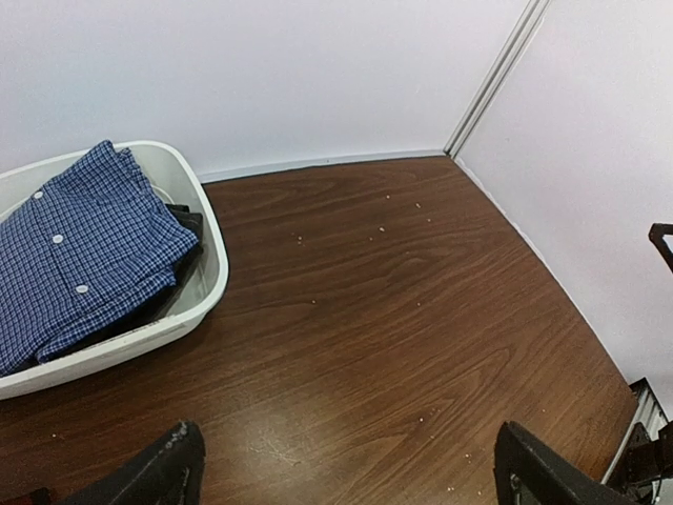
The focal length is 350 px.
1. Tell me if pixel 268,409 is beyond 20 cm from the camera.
Yes
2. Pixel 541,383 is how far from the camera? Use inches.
About 18.2 in
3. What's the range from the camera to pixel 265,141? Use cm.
About 53.7 cm
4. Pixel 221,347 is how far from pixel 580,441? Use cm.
About 53.3 cm
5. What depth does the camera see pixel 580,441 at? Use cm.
About 41.6 cm
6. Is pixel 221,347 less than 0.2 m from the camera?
No
